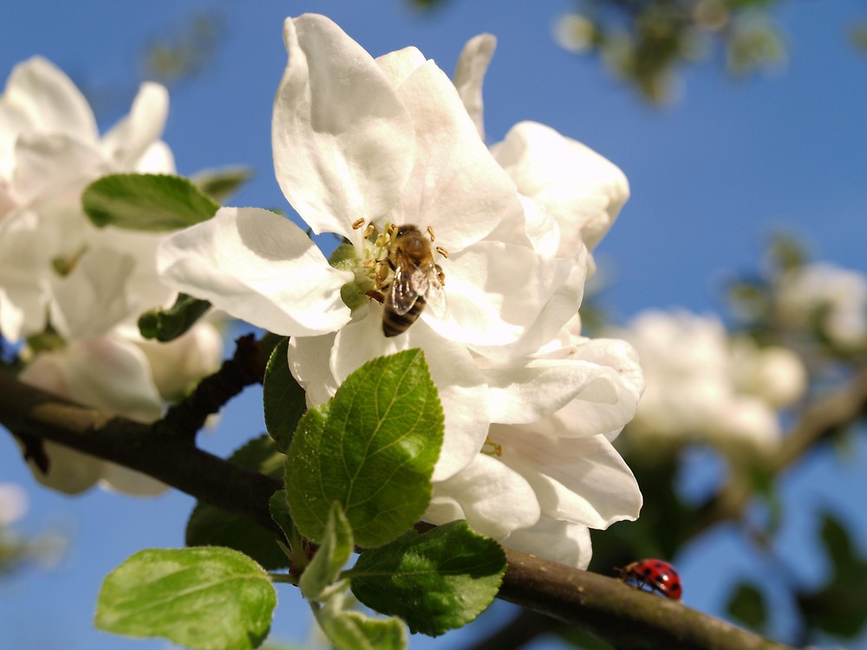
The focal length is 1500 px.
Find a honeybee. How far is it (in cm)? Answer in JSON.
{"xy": [412, 279], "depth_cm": 17.0}
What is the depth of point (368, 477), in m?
0.160
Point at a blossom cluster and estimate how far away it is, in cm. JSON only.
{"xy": [483, 266], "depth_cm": 17.8}
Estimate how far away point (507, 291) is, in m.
0.175
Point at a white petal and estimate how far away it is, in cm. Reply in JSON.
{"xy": [338, 130], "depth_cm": 17.3}
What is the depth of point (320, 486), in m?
0.160
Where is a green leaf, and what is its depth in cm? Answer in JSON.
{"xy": [368, 451], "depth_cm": 15.9}
